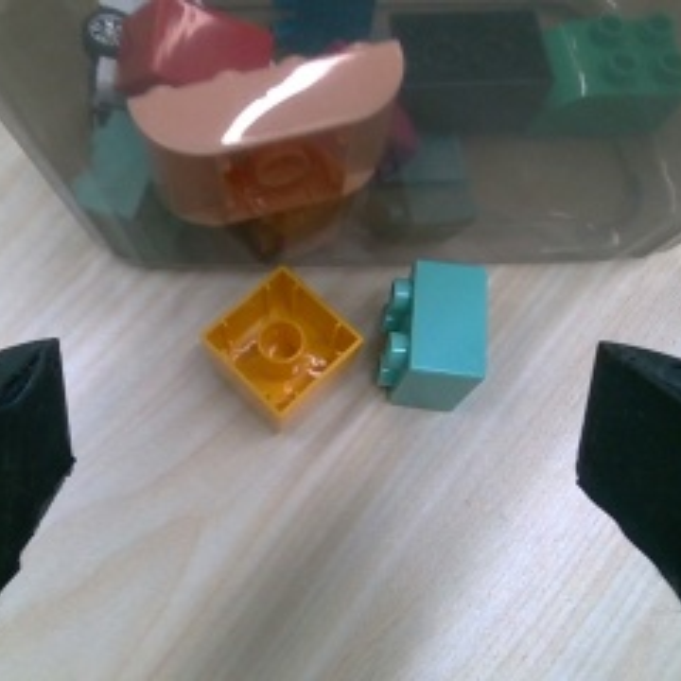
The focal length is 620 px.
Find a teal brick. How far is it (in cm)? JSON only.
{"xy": [435, 313], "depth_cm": 15.9}
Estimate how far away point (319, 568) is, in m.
0.166
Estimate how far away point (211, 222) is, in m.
0.164
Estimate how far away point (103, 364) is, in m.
0.188
